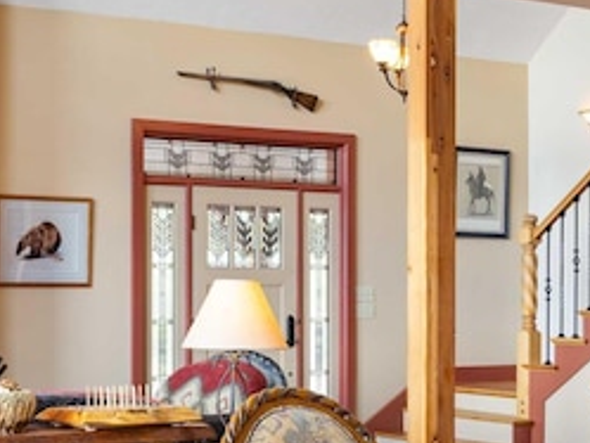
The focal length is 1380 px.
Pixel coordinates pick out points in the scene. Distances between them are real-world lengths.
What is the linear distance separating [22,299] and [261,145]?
6.96 feet

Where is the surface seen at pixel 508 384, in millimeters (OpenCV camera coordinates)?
(1590, 1226, 10440)

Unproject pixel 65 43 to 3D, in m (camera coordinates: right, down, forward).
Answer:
(-1.48, -1.14, 8.85)

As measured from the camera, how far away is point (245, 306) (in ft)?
15.8

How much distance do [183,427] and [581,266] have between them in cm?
604

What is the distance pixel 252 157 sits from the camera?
9700mm

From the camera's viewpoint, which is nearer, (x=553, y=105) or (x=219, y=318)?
(x=219, y=318)

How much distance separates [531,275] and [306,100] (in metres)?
1.97

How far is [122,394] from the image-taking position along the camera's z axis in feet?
15.6

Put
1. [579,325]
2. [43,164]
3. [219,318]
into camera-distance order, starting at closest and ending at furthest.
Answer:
[219,318] < [43,164] < [579,325]

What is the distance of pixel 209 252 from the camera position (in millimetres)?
9467

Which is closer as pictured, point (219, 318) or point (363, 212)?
point (219, 318)

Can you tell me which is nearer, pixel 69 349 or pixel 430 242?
pixel 430 242

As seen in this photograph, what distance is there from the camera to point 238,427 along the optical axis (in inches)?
111

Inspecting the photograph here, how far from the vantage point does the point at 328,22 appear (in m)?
9.81

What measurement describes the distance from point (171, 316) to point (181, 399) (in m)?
3.14

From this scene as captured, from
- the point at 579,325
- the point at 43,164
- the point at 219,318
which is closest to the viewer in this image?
the point at 219,318

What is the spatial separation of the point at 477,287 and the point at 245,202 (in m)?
2.14

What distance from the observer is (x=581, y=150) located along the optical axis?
10633 mm

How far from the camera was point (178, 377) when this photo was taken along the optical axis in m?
6.26

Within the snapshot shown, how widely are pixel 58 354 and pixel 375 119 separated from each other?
300 centimetres

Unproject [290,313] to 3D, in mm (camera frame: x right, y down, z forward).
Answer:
(-35, 656, 9797)

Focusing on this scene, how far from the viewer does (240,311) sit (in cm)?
479
